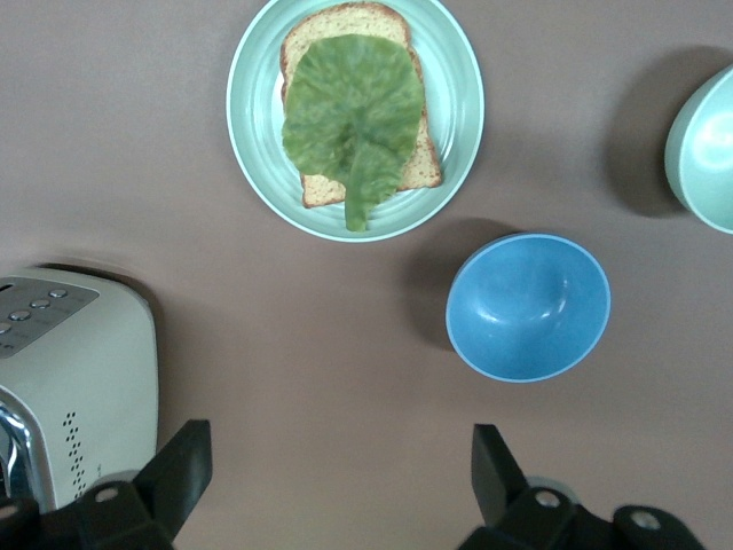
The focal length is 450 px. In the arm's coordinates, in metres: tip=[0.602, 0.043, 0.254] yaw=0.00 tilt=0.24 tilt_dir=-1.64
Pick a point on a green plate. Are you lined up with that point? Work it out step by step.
Green plate: at (460, 103)
Where the gripper would land: (363, 255)
Error right in the image ≈ 0.081 m
Error up in the image ≈ 0.128 m
Image right, in the arm's axes = (cos(yaw), sin(yaw)) = (cos(0.00), sin(0.00)) = (1.000, 0.000)
Image up, in the arm's axes = (-sin(yaw), cos(yaw)) = (0.000, 1.000)
Move = error right × image right + error up × image up = 0.081 × (1.000, 0.000) + 0.128 × (0.000, 1.000) = (0.081, 0.128) m
Goal = tip + move = (0.602, 0.043) + (0.081, 0.128) = (0.683, 0.171) m
Distance to move = √(0.081² + 0.128²) = 0.151 m
Lined up (within 0.02 m)? 0.151 ≥ 0.02, so no
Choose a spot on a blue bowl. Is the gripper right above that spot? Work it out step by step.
Blue bowl: at (528, 306)
Where the gripper would land: (363, 255)
Error right in the image ≈ 0.153 m
Error up in the image ≈ -0.049 m
Image right, in the arm's axes = (cos(yaw), sin(yaw)) = (cos(0.00), sin(0.00)) = (1.000, 0.000)
Image up, in the arm's axes = (-sin(yaw), cos(yaw)) = (0.000, 1.000)
Move = error right × image right + error up × image up = 0.153 × (1.000, 0.000) + (-0.049) × (0.000, 1.000) = (0.153, -0.049) m
Goal = tip + move = (0.602, 0.043) + (0.153, -0.049) = (0.755, -0.006) m
Distance to move = √(0.153² + (-0.049)²) = 0.161 m
Lined up (within 0.02 m)? 0.161 ≥ 0.02, so no
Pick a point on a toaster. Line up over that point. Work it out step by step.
Toaster: at (69, 367)
Where the gripper would land: (363, 255)
Error right in the image ≈ -0.204 m
Error up in the image ≈ -0.042 m
Image right, in the arm's axes = (cos(yaw), sin(yaw)) = (cos(0.00), sin(0.00)) = (1.000, 0.000)
Image up, in the arm's axes = (-sin(yaw), cos(yaw)) = (0.000, 1.000)
Move = error right × image right + error up × image up = -0.204 × (1.000, 0.000) + (-0.042) × (0.000, 1.000) = (-0.204, -0.042) m
Goal = tip + move = (0.602, 0.043) + (-0.204, -0.042) = (0.398, 0.001) m
Distance to move = √((-0.204)² + (-0.042)²) = 0.208 m
Lined up before moving (within 0.02 m)? 0.208 ≥ 0.02, so no
